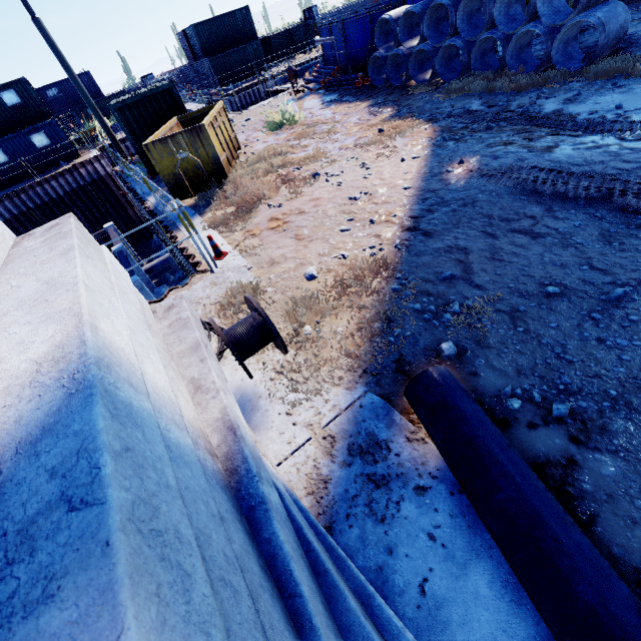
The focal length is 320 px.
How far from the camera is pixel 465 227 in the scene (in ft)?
16.5

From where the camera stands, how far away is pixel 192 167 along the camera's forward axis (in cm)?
927

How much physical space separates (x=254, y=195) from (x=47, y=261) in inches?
269

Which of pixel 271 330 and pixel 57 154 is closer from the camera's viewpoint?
pixel 271 330

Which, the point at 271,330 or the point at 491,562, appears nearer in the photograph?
the point at 491,562

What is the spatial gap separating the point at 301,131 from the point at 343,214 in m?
7.65

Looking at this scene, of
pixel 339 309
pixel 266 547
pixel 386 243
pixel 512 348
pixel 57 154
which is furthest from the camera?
pixel 57 154

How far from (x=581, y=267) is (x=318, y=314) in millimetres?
3233

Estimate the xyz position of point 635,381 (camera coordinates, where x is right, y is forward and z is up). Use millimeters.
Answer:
(2695, 2742, -518)

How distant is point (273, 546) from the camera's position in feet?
4.20

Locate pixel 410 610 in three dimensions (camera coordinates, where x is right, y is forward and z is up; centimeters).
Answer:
(60, 213, -193)

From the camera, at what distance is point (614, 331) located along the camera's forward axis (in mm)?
3131

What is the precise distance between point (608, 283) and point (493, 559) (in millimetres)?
3148

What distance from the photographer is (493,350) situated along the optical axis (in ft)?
11.0

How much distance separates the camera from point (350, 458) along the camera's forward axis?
2.95 m

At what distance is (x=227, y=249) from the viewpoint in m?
6.63

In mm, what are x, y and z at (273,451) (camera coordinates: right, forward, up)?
(-464, 3193, -1302)

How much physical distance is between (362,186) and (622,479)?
254 inches

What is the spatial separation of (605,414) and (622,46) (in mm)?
11281

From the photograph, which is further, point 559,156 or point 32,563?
point 559,156

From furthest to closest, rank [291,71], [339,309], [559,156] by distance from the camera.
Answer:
1. [291,71]
2. [559,156]
3. [339,309]

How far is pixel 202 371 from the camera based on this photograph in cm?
210

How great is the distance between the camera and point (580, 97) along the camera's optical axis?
24.8ft
